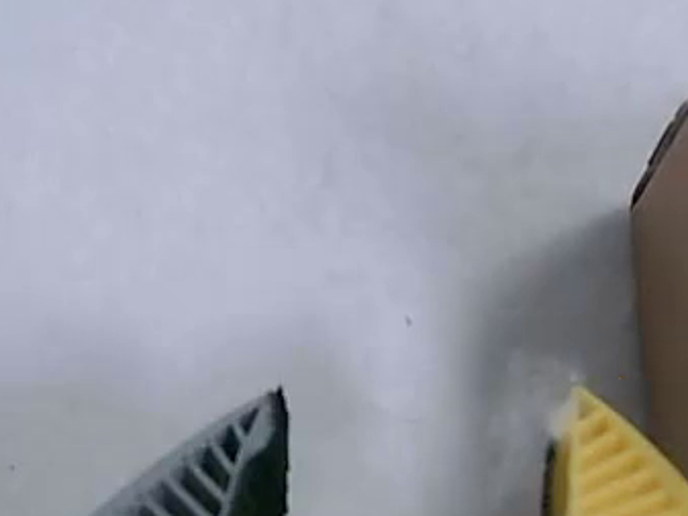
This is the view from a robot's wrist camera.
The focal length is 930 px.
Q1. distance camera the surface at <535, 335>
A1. 18.9 cm

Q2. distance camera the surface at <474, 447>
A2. 18.3 cm

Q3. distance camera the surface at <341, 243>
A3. 19.5 cm

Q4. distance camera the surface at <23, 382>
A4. 18.8 cm

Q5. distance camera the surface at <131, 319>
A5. 19.1 cm

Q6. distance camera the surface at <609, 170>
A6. 19.9 cm

